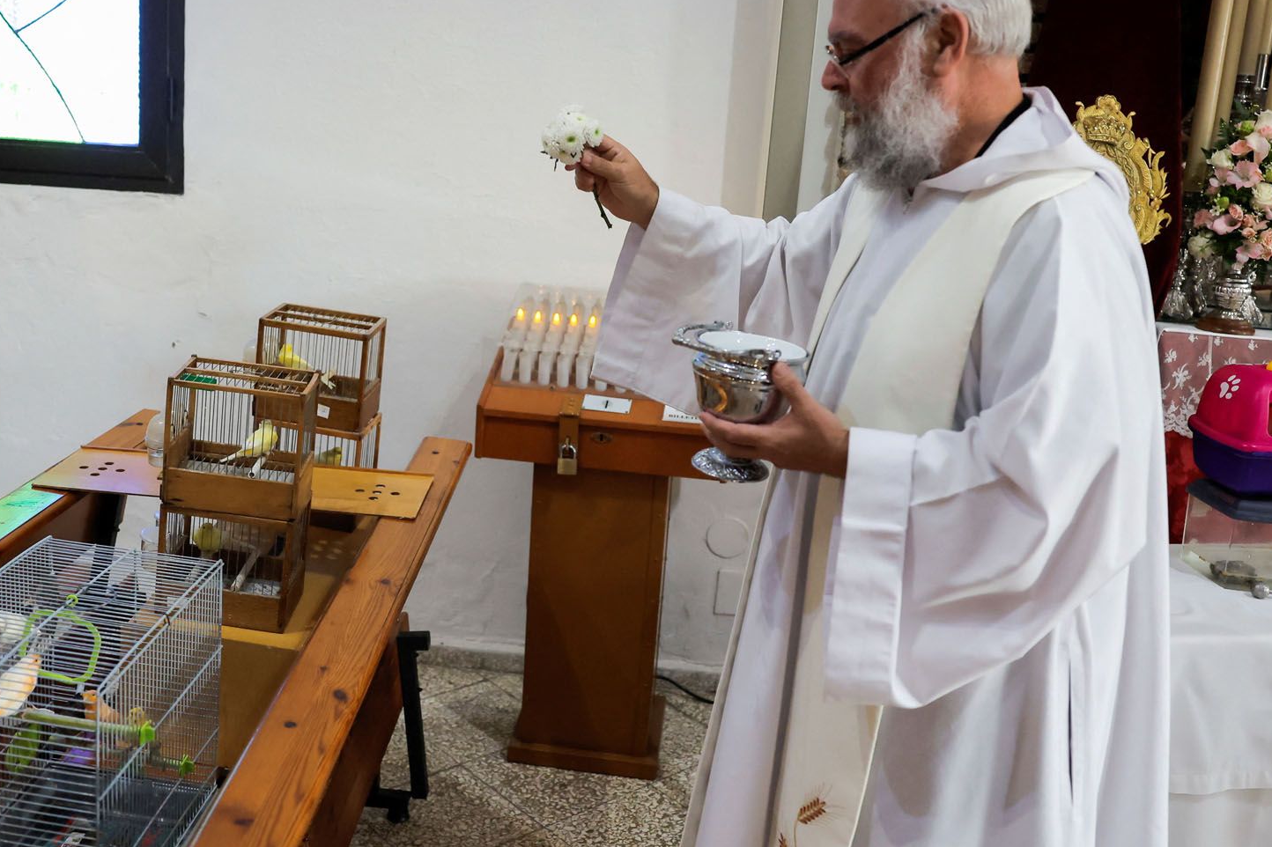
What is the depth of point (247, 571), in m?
2.41
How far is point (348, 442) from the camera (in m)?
3.06
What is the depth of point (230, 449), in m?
2.40
